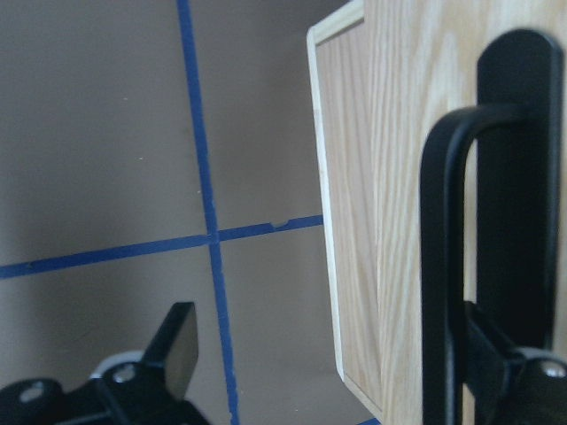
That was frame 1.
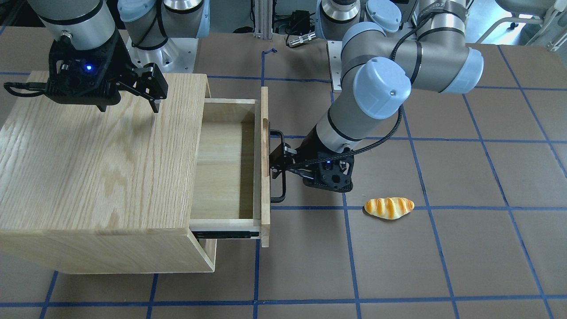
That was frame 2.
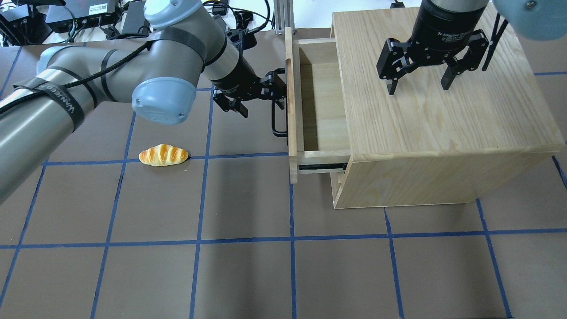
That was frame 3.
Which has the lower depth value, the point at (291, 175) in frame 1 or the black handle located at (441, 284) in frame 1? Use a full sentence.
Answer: The point at (291, 175) in frame 1 and the black handle located at (441, 284) in frame 1 differ in depth, and the closer of them is the black handle located at (441, 284) in frame 1.
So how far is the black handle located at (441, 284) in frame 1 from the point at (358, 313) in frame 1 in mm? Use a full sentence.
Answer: The estimated distance from the point at (358, 313) in frame 1 to the black handle located at (441, 284) in frame 1 is 260 mm.
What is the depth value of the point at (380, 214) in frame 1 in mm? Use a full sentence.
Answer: The estimated depth of the point at (380, 214) in frame 1 from the camera is 223 mm.
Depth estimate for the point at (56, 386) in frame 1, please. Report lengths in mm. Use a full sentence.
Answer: The distance between the camera and the point at (56, 386) in frame 1 comes out to 97 mm.
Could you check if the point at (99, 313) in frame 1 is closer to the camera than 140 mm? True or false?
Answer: False.
